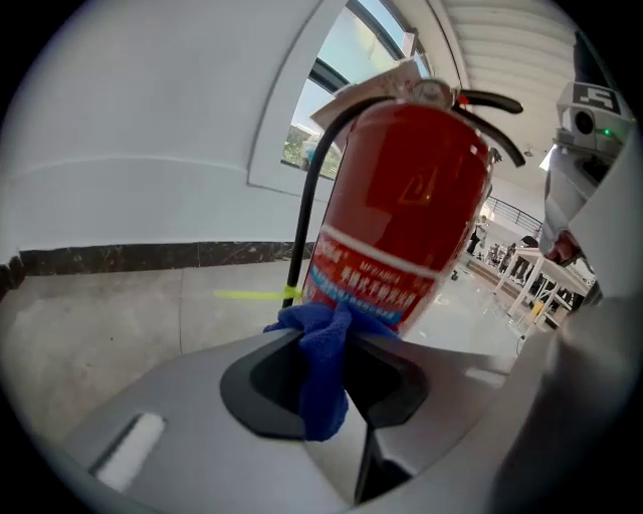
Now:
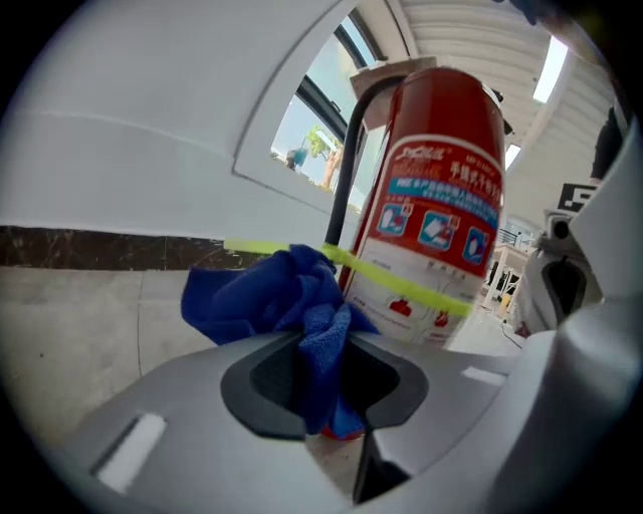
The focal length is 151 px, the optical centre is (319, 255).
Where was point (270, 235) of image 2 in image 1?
[287, 233]
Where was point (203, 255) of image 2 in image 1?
[229, 254]
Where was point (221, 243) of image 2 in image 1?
[243, 244]
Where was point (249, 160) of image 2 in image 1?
[261, 169]
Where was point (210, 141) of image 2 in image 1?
[223, 159]
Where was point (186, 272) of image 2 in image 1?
[216, 268]
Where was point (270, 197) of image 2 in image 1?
[285, 200]
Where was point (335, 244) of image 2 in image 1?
[292, 287]
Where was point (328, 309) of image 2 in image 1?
on the gripper
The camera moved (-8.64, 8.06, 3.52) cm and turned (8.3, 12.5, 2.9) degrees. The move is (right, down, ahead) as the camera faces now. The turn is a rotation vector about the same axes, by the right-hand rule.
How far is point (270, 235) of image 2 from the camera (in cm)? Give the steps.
In image 1: (287, 233)
Lens distortion: small
With the camera's turn undone = (287, 233) rotated by (-8.3, -12.5, -2.9) degrees = (250, 257)
Shift in y = 257 - 235 = 22 px
Pixels from centre = 257 - 255 = 2 px
Depth = (focal length * move down - pixels from centre * move ahead) / shift = (151 * 8.06 - 2 * 3.52) / 22 = (1217.06 - 7.04) / 22 = 1210.02 / 22 = 55.0 cm
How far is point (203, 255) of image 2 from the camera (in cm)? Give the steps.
In image 1: (229, 254)
Lens distortion: too large to triangulate
Estimated depth: about 37.6 cm
